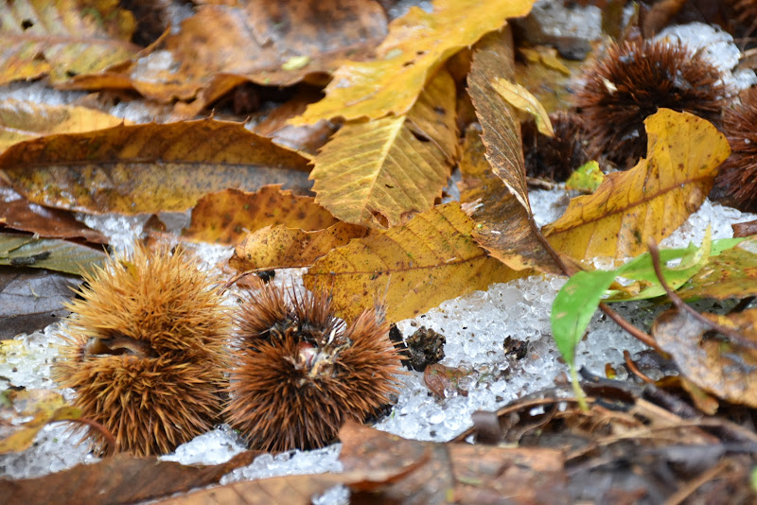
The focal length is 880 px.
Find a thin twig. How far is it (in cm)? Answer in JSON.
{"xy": [630, 327], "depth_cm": 28.2}
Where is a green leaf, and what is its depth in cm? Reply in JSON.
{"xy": [577, 308], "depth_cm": 27.7}
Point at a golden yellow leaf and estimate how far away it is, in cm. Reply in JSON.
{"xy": [408, 267], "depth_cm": 32.4}
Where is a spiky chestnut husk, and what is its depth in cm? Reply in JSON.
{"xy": [146, 352], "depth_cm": 30.4}
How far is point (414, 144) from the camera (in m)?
0.385
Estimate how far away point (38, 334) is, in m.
0.359
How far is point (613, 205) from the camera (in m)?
0.334
